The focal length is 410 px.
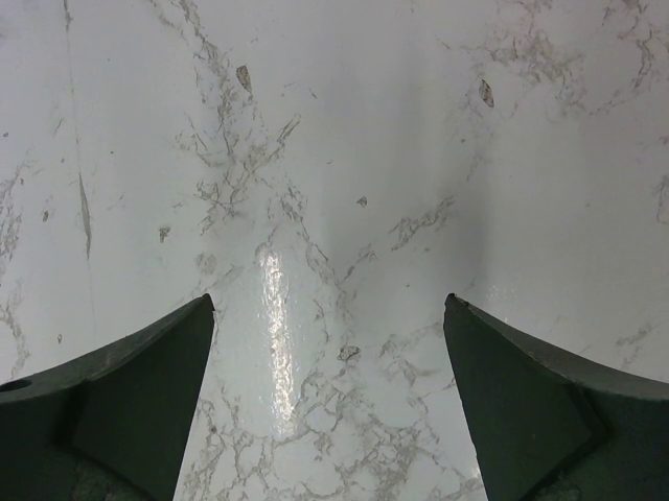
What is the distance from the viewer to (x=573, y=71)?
7.59 inches

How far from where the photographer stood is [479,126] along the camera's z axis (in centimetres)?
20.3

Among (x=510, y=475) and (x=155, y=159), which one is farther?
(x=155, y=159)

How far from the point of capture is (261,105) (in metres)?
0.224

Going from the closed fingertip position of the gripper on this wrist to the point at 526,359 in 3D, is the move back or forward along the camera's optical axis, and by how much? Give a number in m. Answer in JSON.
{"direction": "back", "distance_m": 0.060}

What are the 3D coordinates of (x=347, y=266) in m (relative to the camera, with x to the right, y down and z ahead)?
(0.008, 0.008, 0.220)

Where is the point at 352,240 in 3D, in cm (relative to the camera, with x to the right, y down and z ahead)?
(1.1, -0.6, 21.9)

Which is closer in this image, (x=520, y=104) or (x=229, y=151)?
(x=520, y=104)

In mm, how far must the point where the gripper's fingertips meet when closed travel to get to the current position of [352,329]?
77

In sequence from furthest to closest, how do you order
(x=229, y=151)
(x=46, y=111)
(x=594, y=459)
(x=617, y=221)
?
(x=46, y=111)
(x=229, y=151)
(x=617, y=221)
(x=594, y=459)

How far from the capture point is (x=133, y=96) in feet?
0.785

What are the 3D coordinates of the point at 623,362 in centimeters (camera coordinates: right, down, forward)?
(14.1, 5.4, 19.6)

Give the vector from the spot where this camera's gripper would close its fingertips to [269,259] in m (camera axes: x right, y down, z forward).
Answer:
(-0.033, -0.016, 0.080)

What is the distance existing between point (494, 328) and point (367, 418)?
0.136 metres

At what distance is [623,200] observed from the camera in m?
0.192

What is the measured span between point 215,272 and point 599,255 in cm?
20.0

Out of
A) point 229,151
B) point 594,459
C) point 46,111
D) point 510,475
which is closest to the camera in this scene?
point 594,459

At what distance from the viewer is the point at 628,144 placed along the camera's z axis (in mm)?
190

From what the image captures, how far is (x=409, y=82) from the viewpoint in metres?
0.208

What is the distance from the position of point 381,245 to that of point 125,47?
0.190 metres

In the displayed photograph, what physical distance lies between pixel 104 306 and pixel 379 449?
0.186 meters

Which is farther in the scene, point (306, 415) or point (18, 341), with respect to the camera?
point (18, 341)

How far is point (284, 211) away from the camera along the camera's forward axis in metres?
0.225

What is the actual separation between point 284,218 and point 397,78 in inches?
3.70

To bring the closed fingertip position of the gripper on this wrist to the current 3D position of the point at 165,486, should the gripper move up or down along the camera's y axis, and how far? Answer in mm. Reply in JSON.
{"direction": "down", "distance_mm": 42}

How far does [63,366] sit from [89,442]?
21mm

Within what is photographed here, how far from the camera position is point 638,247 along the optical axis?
19.2cm
